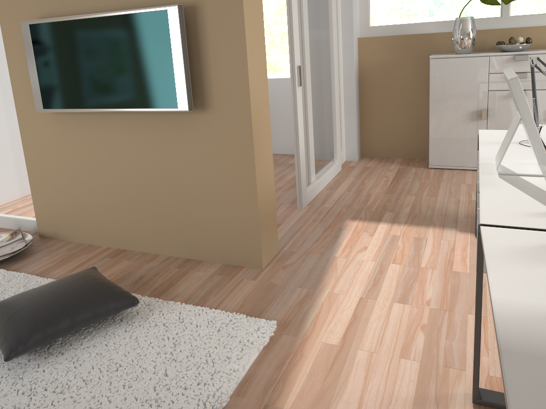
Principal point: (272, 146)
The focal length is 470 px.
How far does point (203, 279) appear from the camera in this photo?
2717 millimetres

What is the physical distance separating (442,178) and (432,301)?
84.3 inches

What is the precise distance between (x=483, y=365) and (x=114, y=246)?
2369 mm

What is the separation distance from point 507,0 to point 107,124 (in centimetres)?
353

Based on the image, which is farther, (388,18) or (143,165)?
(388,18)

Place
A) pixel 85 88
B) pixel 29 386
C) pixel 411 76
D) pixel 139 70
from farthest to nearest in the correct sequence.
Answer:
1. pixel 411 76
2. pixel 85 88
3. pixel 139 70
4. pixel 29 386

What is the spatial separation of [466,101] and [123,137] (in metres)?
3.08

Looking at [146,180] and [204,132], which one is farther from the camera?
[146,180]

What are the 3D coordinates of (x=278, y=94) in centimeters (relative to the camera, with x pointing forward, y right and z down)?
(548, 7, -61)

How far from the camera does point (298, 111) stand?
3589 millimetres

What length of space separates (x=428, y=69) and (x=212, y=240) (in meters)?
3.04

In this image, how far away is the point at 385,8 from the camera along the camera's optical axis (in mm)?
4904

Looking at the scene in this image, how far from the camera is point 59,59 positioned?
2.88m

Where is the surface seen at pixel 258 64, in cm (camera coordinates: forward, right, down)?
(265, -8, -47)

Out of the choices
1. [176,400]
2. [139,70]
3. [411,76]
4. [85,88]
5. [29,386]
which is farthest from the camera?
[411,76]

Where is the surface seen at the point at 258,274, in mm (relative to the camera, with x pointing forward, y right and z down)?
(2731, -85, 746)

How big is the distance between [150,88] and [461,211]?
2.40 meters

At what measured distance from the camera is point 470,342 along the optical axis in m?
2.02

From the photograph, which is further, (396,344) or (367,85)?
(367,85)

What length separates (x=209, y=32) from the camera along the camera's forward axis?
258 cm

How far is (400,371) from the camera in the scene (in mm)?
1869

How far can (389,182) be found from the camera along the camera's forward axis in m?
4.26

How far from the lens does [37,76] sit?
9.79ft
